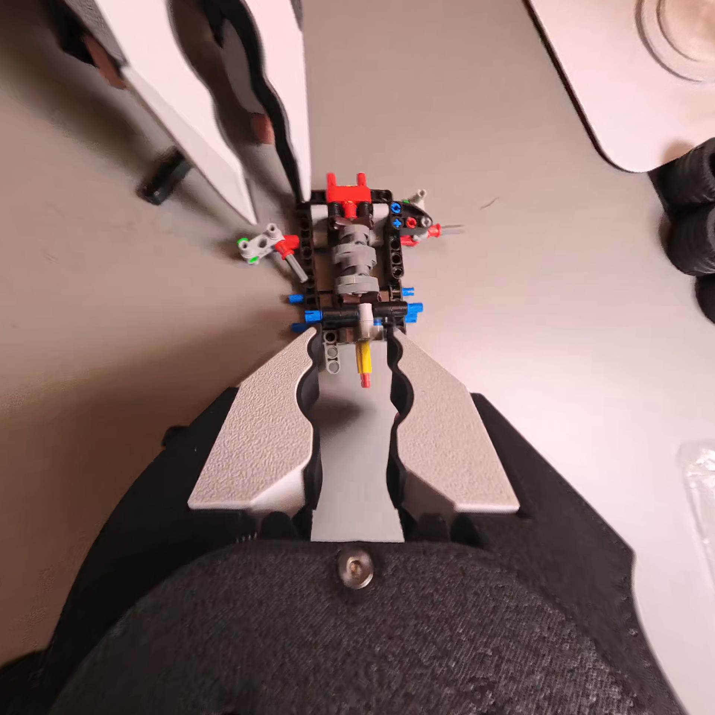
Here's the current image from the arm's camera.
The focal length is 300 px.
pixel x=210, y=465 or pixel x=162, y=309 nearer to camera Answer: pixel x=210, y=465
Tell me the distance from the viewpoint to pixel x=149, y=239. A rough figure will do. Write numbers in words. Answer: seven inches
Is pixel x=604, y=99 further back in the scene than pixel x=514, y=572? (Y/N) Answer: Y
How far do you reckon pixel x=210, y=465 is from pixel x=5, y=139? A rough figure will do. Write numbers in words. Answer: nine inches
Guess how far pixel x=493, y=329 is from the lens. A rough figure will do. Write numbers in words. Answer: seven inches
